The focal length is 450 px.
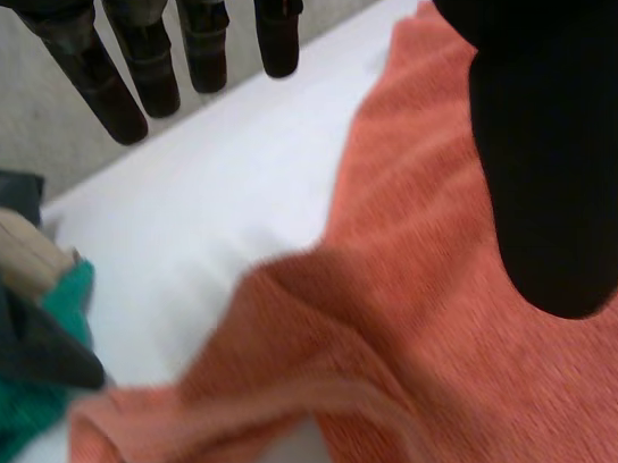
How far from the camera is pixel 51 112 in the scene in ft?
1.783

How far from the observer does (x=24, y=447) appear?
224 mm

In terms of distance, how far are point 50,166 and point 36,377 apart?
1.461ft

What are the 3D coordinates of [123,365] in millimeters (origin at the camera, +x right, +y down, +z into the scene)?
(-115, 83, 269)

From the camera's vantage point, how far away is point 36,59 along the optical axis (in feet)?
1.672

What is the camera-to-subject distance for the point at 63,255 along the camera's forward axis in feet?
1.076

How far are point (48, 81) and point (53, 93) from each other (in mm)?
15

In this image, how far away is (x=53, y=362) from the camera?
0.210 m

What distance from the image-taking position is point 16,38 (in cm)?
49.2

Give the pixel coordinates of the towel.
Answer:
[472,338]

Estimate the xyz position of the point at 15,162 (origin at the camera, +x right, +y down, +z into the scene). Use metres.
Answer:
(-0.370, -0.087, 0.545)

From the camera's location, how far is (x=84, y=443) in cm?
19.9

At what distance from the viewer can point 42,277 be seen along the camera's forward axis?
30.1cm

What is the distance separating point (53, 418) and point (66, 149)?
0.437m
